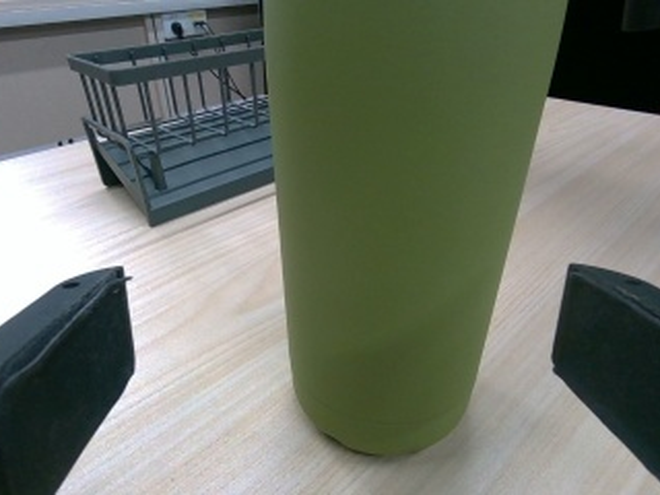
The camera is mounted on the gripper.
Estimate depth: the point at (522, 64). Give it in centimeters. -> 9
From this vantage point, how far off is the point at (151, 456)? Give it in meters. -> 0.16
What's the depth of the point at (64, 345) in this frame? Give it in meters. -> 0.07
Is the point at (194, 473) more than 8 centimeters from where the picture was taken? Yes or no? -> yes
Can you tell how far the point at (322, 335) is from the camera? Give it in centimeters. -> 13
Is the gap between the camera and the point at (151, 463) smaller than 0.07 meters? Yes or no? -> no
